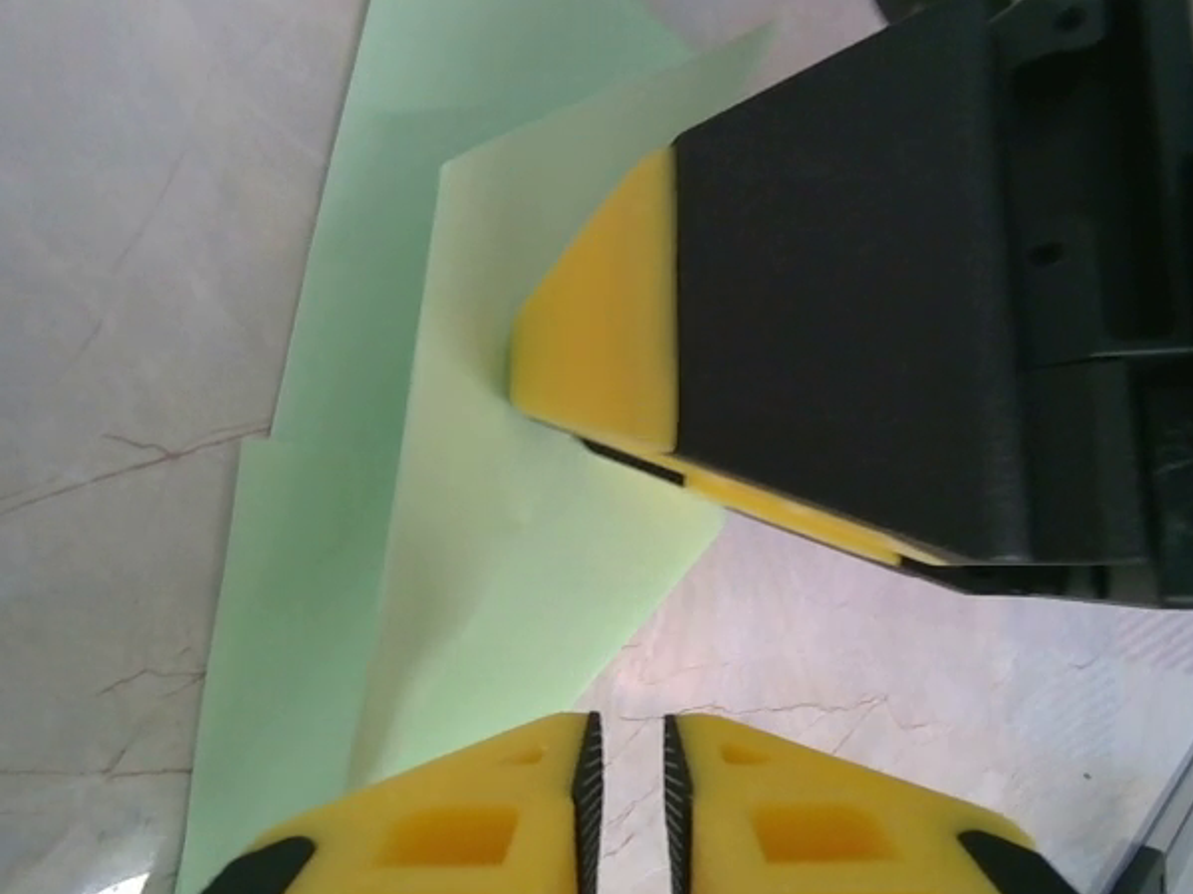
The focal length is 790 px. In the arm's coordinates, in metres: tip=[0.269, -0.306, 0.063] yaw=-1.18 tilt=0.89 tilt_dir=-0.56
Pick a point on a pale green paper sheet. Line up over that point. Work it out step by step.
Pale green paper sheet: pixel (538, 548)
Going straight down, the gripper lands at: (429, 680)
Gap right in the image ≈ 0.022 m
Gap up in the image ≈ 0.019 m
Image right, in the arm's axes = (cos(yaw), sin(yaw)) = (cos(-1.18), sin(-1.18)) = (0.381, -0.925)
Image up, in the arm's axes = (-sin(yaw), cos(yaw)) = (0.925, 0.381)
Move = gap right × image right + gap up × image up = 0.022 × (0.381, -0.925) + 0.019 × (0.925, 0.381) = (0.026, -0.013) m
Target = tip + move = (0.269, -0.306) + (0.026, -0.013) = (0.295, -0.319) m
Length of the move = √(0.026² + (-0.013)²) = 0.029 m
Lined up before the move (within 0.02 m)? 0.029 ≥ 0.02, so no
